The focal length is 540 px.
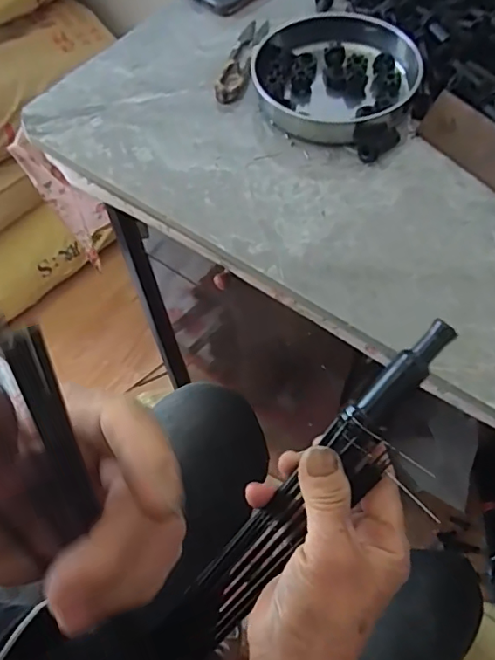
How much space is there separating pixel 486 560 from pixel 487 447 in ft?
0.810

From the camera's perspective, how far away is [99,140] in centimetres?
50.2

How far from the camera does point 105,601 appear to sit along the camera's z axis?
0.168m

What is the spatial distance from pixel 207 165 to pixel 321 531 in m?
0.331

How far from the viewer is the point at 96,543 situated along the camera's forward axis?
162mm

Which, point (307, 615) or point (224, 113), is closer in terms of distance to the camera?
point (307, 615)

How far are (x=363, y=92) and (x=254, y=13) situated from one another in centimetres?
15.9

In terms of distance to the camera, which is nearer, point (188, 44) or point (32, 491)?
point (32, 491)

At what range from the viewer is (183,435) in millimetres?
522

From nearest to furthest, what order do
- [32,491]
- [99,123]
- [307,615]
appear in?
[32,491], [307,615], [99,123]

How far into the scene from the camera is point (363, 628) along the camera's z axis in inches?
8.94

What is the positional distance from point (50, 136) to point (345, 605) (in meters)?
0.455

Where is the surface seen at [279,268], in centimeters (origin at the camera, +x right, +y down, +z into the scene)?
(2.5, -4.1, 41.3)

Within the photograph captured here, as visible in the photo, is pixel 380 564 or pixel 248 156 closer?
pixel 380 564

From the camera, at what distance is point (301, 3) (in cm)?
62.4

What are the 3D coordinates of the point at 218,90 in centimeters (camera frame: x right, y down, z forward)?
(-2.3, -20.4, 52.1)

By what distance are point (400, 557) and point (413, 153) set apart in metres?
0.351

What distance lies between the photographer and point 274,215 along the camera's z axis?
441 millimetres

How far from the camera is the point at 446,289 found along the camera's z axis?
39.7 cm

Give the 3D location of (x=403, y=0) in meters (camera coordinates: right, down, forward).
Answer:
(0.153, -0.308, 0.572)

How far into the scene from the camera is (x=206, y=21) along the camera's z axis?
0.592 m

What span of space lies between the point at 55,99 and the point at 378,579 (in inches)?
19.39

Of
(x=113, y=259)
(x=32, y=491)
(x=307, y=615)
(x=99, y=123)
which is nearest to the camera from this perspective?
(x=32, y=491)
